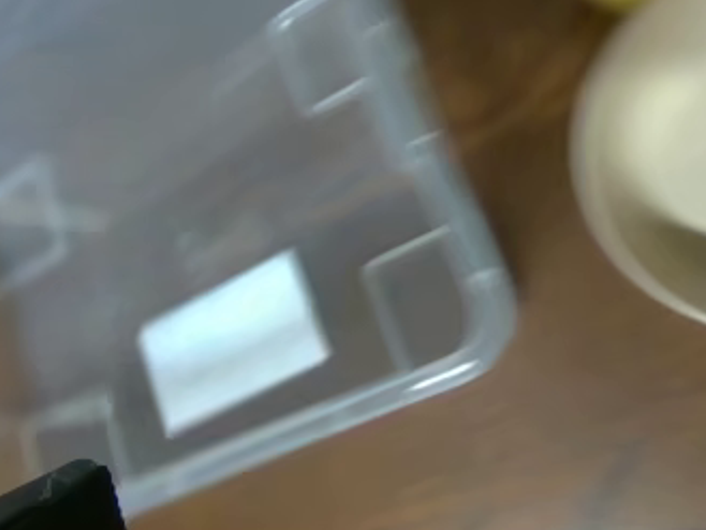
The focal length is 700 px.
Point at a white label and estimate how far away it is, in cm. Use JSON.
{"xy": [237, 340], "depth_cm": 43.0}
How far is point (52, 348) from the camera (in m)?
0.47
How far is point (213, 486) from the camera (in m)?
0.43
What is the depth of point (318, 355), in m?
0.41
